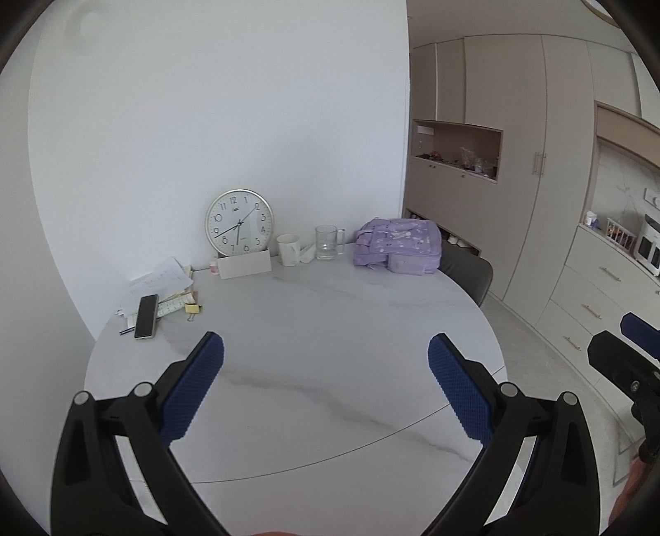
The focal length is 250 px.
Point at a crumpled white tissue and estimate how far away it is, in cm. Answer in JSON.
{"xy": [307, 254], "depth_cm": 96.7}
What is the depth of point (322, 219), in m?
1.02
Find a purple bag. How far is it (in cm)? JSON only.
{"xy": [396, 247], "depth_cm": 89.4}
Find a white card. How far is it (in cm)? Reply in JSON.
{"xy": [244, 265], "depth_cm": 86.5}
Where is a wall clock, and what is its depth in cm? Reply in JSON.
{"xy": [239, 223], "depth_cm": 86.2}
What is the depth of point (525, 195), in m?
1.40
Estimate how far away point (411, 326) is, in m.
0.67
